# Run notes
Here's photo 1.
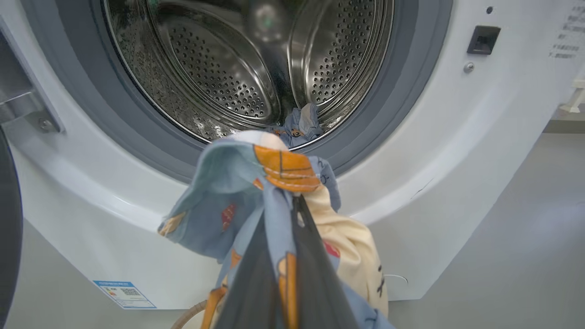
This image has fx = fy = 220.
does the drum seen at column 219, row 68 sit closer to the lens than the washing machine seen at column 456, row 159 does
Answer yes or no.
No

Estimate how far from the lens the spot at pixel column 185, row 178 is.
0.244 metres

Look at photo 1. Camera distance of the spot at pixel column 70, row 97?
0.183 metres

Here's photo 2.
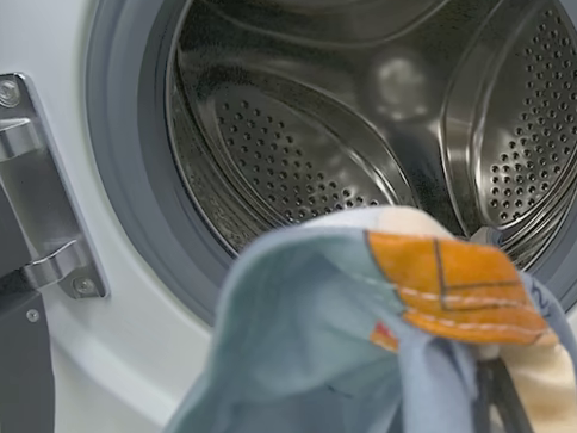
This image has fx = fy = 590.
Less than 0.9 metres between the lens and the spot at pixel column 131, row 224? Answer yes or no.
Yes

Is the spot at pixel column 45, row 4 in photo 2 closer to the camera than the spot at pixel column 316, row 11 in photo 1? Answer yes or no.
Yes

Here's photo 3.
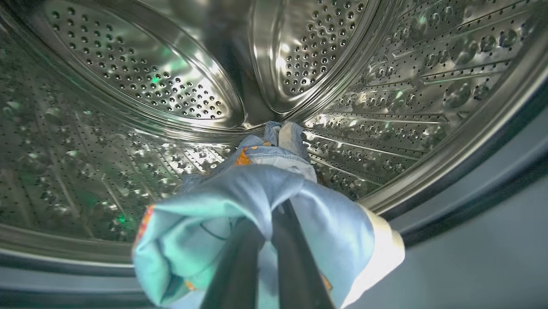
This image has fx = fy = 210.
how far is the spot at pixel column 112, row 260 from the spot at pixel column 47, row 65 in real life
0.272 metres

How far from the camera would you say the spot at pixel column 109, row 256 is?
0.182 metres

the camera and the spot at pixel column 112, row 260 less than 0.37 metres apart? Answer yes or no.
Yes

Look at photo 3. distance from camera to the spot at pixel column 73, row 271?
0.158 metres

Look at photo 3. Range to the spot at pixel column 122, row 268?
0.181 metres

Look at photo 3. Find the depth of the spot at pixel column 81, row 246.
0.175 metres

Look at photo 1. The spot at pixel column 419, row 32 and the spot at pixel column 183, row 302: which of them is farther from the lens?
The spot at pixel column 183, row 302

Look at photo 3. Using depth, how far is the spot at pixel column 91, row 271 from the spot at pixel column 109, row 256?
0.018 metres

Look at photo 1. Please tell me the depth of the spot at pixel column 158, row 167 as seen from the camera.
0.232 metres

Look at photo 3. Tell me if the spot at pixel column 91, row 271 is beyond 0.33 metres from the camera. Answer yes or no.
No

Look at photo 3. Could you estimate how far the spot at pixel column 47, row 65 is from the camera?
0.254 metres

